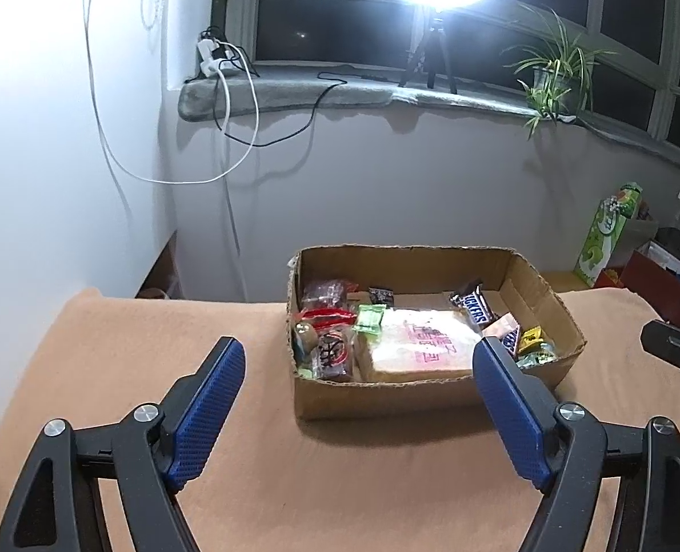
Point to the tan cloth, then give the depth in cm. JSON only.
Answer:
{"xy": [366, 507], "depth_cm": 20.9}

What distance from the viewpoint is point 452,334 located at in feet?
0.995

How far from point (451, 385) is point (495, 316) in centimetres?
13.7

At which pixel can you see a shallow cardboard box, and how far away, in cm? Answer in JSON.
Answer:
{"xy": [383, 399], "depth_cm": 24.2}

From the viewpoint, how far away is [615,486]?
0.192 m

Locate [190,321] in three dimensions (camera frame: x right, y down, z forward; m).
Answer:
(-0.157, 0.049, 0.346)

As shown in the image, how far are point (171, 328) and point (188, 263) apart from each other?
0.519m

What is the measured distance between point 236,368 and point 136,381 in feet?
0.777

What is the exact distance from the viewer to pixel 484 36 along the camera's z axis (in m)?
1.129

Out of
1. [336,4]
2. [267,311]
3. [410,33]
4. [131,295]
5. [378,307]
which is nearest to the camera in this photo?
[378,307]

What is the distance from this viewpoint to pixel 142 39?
1.420 ft

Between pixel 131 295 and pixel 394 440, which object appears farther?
pixel 131 295

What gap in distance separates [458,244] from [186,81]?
75.7cm

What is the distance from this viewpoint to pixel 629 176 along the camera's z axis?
731mm

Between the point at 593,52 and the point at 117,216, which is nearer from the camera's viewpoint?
the point at 117,216

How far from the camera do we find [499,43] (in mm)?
1146

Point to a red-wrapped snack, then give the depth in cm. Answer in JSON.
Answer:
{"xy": [326, 296], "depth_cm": 32.4}

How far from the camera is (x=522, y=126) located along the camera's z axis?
65.5 cm

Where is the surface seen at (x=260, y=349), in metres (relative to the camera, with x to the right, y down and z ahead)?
(-0.076, 0.071, 0.328)

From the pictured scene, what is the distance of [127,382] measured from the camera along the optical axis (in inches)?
10.72
